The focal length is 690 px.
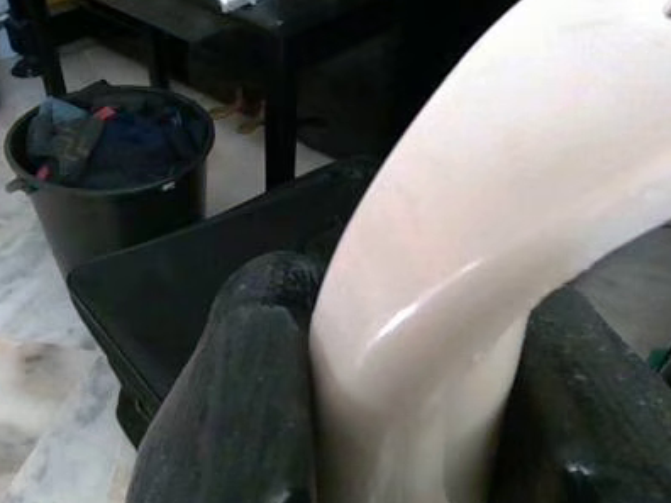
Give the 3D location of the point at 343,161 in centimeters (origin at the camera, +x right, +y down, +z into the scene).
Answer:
(1.1, -13.0, 100.6)

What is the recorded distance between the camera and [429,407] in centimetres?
6.0

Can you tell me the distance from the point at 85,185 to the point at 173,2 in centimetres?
25.9

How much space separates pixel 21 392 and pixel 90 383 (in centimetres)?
9.7

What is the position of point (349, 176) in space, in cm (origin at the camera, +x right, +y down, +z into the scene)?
(2.1, -10.4, 97.2)

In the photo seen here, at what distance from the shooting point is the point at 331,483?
7.1 centimetres

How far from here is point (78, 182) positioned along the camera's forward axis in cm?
88.9

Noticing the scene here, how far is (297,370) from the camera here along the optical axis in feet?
0.215

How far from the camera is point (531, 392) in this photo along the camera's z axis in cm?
6.4

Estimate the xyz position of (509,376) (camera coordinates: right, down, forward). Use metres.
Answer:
(0.016, 0.012, 0.063)

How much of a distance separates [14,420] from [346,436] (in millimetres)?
967

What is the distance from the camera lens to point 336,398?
6.4 cm

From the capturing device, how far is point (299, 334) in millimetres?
69

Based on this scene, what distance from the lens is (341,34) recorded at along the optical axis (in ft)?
2.948

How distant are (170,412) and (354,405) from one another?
0.018 meters

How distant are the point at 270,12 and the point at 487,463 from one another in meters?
0.821

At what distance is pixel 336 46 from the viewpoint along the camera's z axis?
901 millimetres
